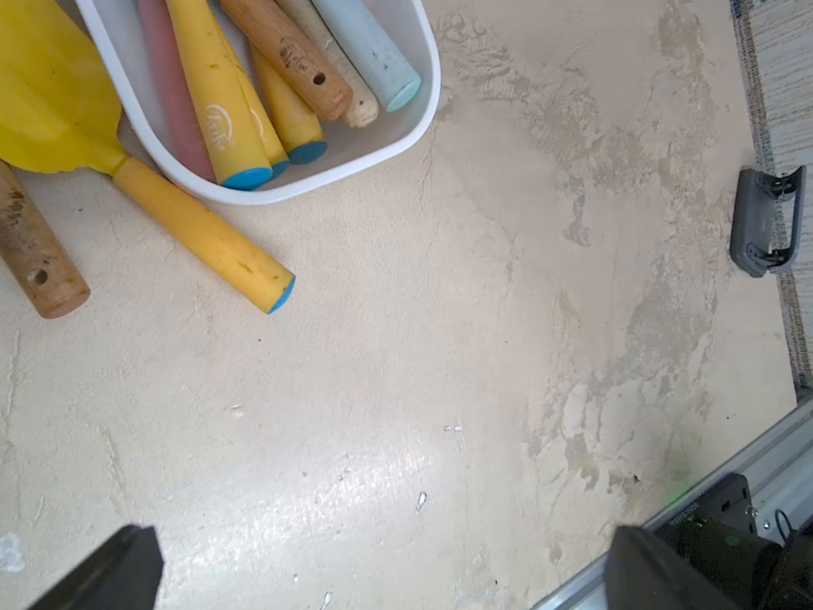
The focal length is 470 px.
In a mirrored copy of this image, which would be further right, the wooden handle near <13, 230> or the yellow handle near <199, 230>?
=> the wooden handle
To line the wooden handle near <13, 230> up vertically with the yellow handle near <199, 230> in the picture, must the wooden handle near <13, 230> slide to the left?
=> no
